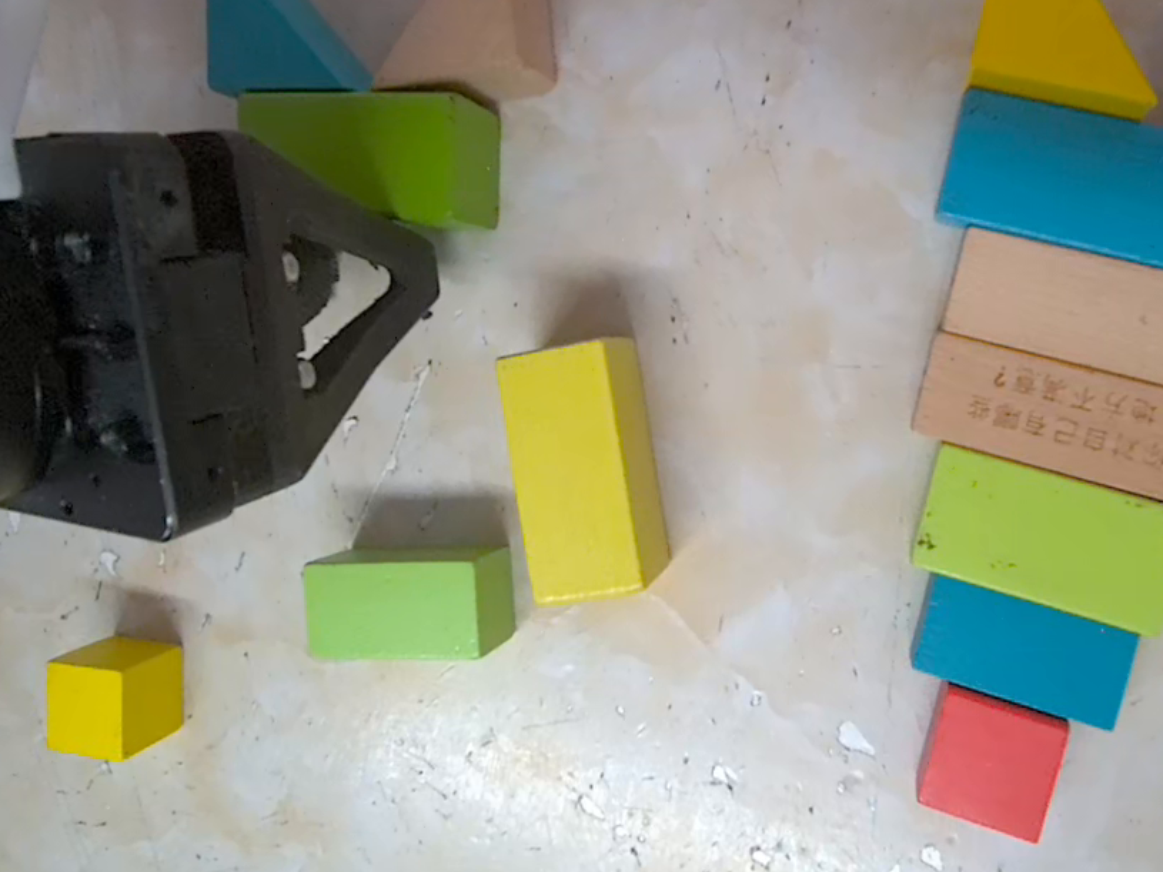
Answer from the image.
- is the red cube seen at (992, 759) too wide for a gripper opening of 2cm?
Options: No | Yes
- Yes
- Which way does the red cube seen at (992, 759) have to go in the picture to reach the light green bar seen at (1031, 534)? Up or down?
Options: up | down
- up
